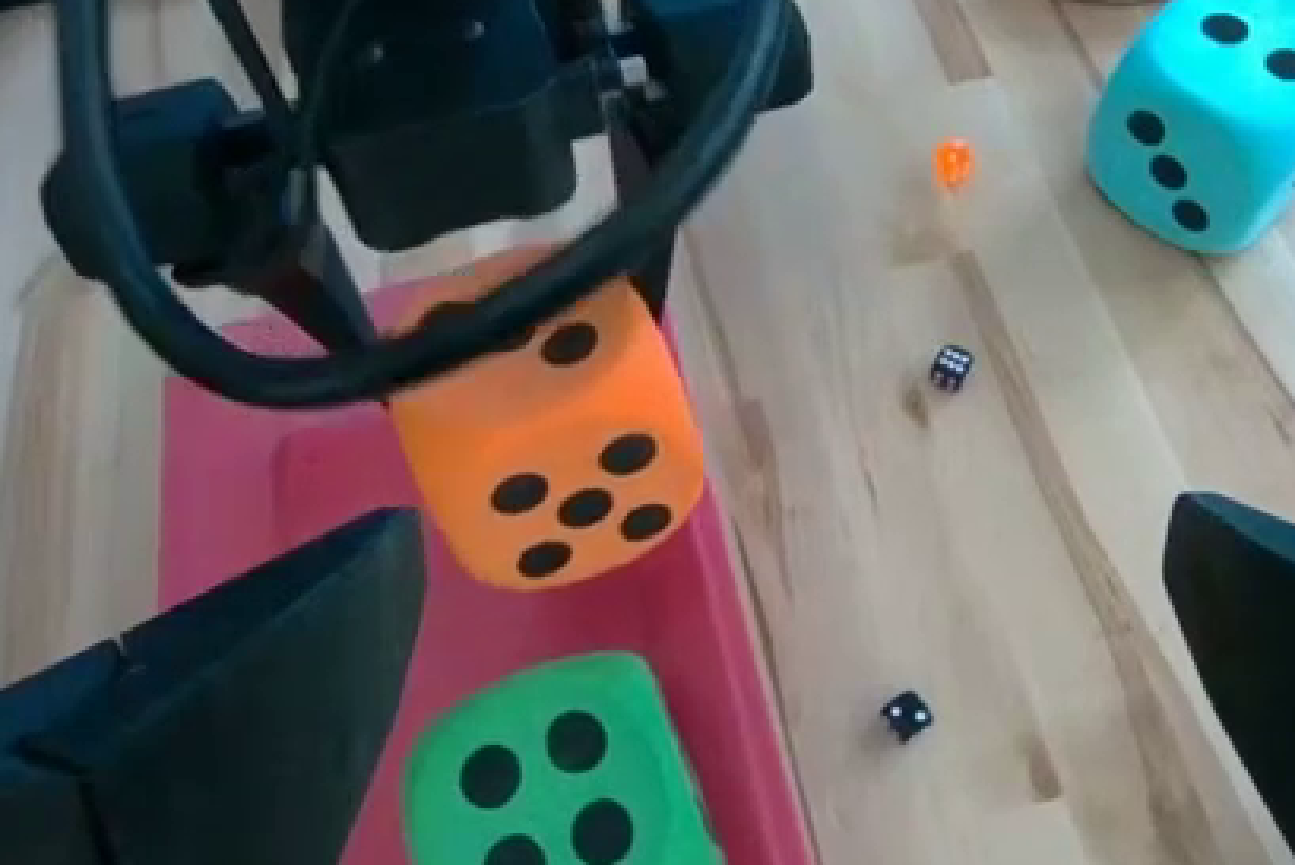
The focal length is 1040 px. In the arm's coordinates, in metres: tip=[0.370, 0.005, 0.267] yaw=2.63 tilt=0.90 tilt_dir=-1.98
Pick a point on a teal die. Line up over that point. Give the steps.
Teal die: pixel (1245, 74)
Going straight down, the gripper lands at: (851, 856)
Gap right in the image ~ 0.166 m
Gap up in the image ~ 0.264 m
Image right, in the arm's axes = (cos(yaw), sin(yaw)) = (cos(2.63), sin(2.63)) = (-0.872, 0.490)
Image up, in the arm's axes = (-sin(yaw), cos(yaw)) = (-0.490, -0.872)
Move = gap right * image right + gap up * image up = 0.166 * (-0.872, 0.490) + 0.264 * (-0.490, -0.872) = (-0.274, -0.149) m
Target = tip + move = (0.370, 0.005) + (-0.274, -0.149) = (0.096, -0.144) m
Length of the move = sqrt((-0.274)**2 + (-0.149)**2) = 0.312 m
Already lined up (within 0.02 m)? 0.312 >= 0.02, so no
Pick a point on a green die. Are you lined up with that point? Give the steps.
Green die: pixel (571, 863)
Going straight down, the gripper lands at: (851, 856)
Gap right in the image ~ -0.075 m
Gap up in the image ~ -0.010 m
Image right, in the arm's axes = (cos(yaw), sin(yaw)) = (cos(2.63), sin(2.63)) = (-0.872, 0.490)
Image up, in the arm's axes = (-sin(yaw), cos(yaw)) = (-0.490, -0.872)
Move = gap right * image right + gap up * image up = -0.075 * (-0.872, 0.490) + (-0.010) * (-0.490, -0.872) = (0.070, -0.028) m
Target = tip + move = (0.370, 0.005) + (0.070, -0.028) = (0.440, -0.023) m
Length of the move = sqrt(0.070**2 + (-0.028)**2) = 0.075 m
Lined up (within 0.02 m)? 0.075 >= 0.02, so no
